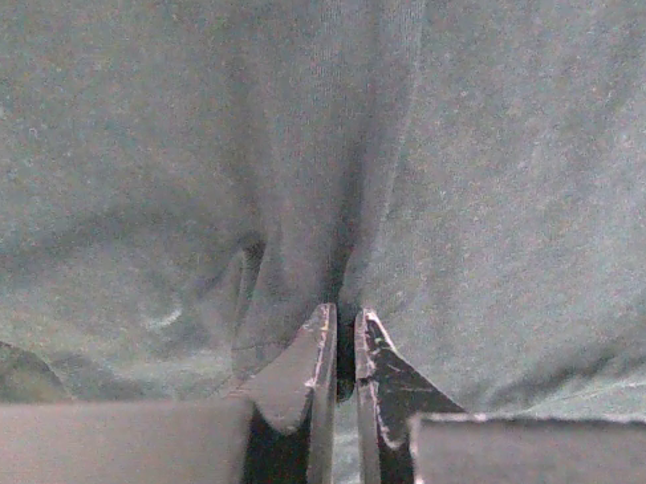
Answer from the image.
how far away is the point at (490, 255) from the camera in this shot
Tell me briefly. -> Depth: 20.5 centimetres.
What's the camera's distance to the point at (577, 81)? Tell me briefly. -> 17.8 centimetres or so.
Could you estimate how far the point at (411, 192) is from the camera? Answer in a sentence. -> It's about 19.7 centimetres away.
